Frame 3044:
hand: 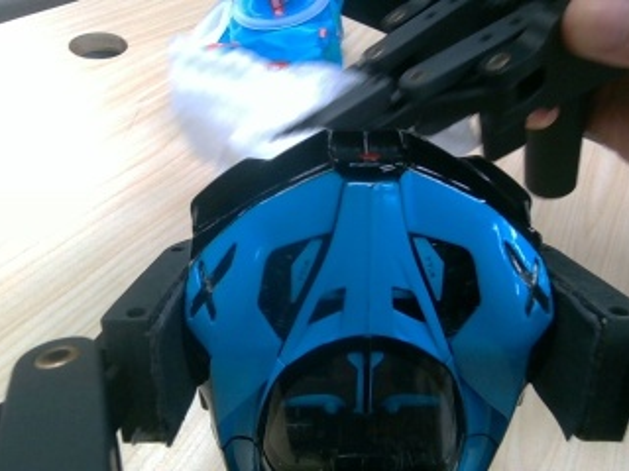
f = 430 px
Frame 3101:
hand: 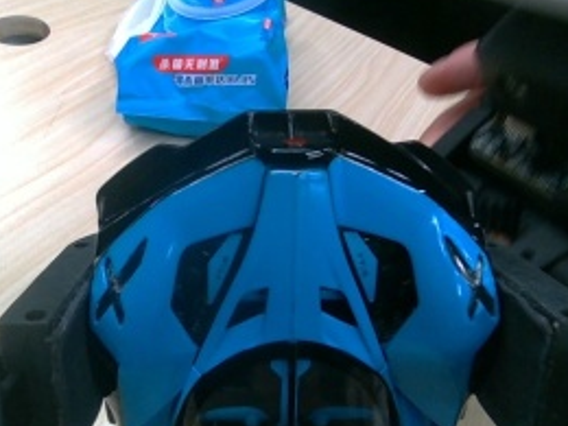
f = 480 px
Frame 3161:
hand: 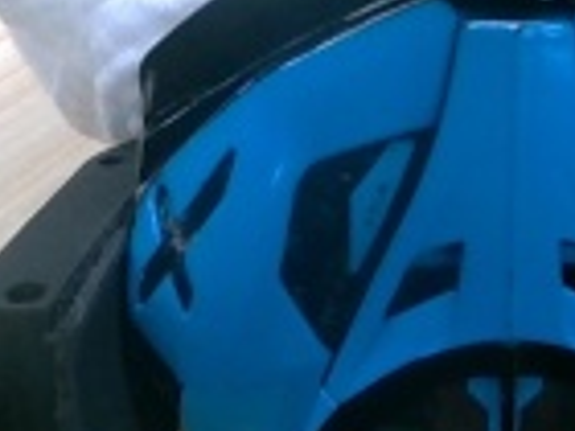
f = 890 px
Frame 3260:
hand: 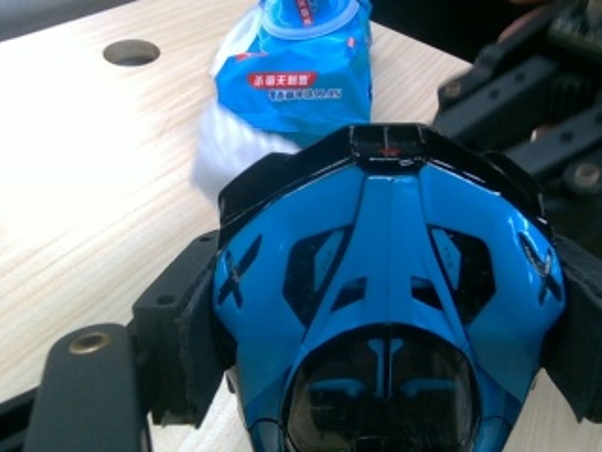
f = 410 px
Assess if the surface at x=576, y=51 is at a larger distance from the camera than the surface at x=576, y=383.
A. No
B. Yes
B. Yes
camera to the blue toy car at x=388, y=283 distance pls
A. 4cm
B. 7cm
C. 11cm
B. 7cm
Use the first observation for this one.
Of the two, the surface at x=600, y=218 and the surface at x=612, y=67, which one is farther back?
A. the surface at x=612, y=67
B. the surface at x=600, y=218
B. the surface at x=600, y=218
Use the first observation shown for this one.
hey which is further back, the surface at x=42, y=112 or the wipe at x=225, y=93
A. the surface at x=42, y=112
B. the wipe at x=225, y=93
A. the surface at x=42, y=112
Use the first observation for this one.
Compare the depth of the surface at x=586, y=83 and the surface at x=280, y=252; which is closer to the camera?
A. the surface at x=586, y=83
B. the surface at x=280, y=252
B. the surface at x=280, y=252
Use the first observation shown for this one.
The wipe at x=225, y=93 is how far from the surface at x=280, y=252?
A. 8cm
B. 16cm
A. 8cm
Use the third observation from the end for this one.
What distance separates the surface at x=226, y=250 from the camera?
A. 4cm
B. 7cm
B. 7cm
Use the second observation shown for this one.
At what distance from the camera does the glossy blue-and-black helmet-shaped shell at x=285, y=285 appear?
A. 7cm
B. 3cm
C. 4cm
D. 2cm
A. 7cm
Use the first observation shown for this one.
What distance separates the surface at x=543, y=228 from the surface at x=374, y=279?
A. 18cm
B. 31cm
B. 31cm
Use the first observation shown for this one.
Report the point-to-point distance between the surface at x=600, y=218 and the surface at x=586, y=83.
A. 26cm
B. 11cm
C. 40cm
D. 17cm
A. 26cm
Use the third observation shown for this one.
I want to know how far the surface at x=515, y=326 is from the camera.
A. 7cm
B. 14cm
A. 7cm
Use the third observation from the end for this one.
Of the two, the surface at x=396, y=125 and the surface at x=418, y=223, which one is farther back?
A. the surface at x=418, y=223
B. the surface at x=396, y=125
B. the surface at x=396, y=125
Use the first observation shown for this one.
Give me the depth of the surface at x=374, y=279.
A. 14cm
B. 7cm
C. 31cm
B. 7cm
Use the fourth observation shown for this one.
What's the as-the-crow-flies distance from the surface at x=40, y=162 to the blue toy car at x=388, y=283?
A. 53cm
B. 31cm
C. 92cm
B. 31cm
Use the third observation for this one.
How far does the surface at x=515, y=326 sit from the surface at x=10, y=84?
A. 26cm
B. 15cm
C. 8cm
A. 26cm
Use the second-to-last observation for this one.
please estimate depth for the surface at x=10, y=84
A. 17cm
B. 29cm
B. 29cm
